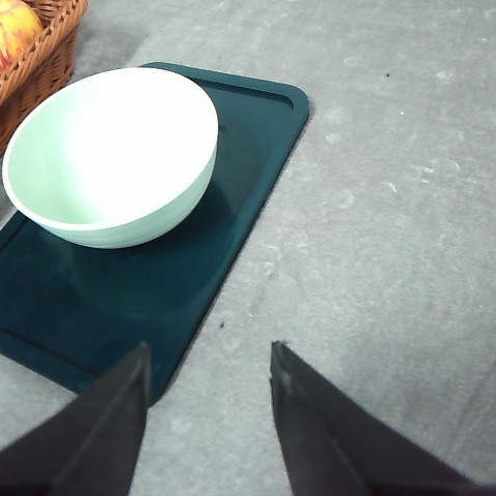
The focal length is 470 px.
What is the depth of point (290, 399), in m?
0.099
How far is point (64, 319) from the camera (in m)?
0.289
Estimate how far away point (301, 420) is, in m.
0.093
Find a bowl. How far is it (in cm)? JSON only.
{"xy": [109, 164], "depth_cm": 33.5}
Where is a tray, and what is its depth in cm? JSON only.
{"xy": [62, 307], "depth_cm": 29.5}
